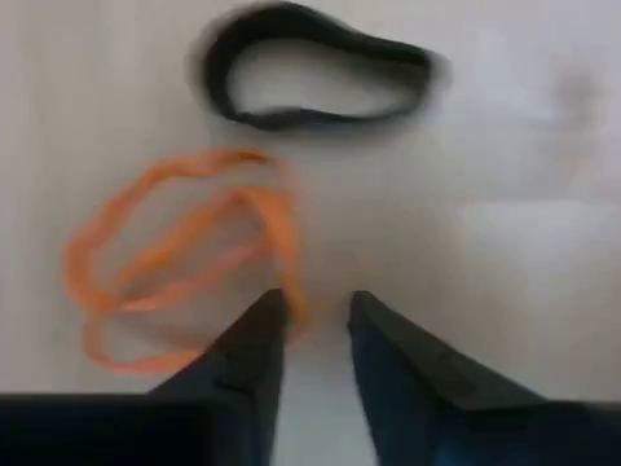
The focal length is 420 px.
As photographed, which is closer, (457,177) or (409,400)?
(409,400)

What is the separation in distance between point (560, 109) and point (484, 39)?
23mm

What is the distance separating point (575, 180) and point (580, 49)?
1.10 inches

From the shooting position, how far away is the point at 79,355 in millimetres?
128

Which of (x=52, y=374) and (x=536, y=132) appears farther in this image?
(x=52, y=374)

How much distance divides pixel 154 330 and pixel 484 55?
112 millimetres

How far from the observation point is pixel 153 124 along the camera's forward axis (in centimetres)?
11.6

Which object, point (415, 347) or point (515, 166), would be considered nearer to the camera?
point (415, 347)

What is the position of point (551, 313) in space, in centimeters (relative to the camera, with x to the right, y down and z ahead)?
(5.5, 1.9, 10.0)

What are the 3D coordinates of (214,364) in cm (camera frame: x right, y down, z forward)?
(-1.5, 2.1, 6.5)

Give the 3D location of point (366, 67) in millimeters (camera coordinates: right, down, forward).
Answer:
(13, -40, 103)

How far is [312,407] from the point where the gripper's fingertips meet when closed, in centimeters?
2.8

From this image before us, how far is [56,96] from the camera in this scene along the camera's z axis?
0.12 meters

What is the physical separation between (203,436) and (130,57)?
11.3cm

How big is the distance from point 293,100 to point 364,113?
0.02 m

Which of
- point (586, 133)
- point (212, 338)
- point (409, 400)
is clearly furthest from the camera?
point (212, 338)

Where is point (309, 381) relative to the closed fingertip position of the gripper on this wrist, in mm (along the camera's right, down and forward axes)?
(-3, 21, 3)

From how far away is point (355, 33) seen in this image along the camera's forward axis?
100 mm

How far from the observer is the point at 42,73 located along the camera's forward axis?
0.400ft

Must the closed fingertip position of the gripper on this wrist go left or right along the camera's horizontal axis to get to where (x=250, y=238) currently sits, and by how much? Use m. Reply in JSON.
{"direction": "left", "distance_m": 0.019}

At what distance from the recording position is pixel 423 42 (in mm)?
101

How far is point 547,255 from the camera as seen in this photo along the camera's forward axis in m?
0.10

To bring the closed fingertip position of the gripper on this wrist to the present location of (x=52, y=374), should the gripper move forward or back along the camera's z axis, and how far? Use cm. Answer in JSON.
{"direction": "forward", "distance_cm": 2.1}

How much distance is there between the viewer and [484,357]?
0.10 meters

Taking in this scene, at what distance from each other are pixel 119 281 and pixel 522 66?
11.8cm

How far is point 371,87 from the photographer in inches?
4.07

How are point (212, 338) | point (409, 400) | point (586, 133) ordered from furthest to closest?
point (212, 338)
point (586, 133)
point (409, 400)
